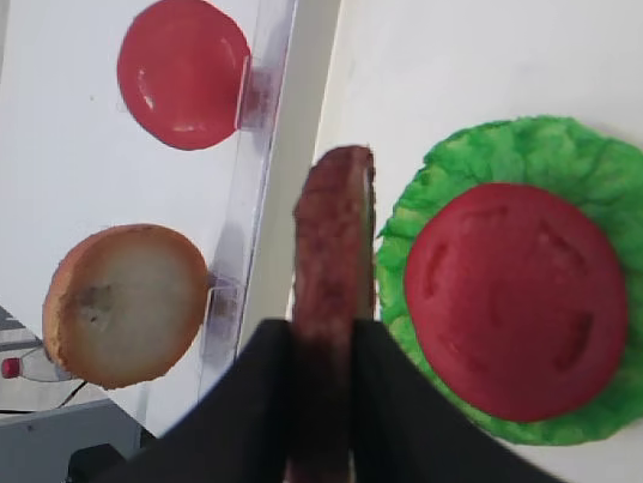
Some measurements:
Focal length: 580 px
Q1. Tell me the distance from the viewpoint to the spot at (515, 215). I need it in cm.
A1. 20.4 centimeters

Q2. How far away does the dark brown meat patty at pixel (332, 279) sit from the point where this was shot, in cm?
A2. 11.0 centimeters

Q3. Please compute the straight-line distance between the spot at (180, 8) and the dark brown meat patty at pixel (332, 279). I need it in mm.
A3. 239 millimeters

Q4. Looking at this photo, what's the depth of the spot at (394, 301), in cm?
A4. 24.0 centimeters

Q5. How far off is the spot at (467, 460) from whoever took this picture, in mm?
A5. 69 millimeters

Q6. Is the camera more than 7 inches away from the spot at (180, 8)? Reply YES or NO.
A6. YES

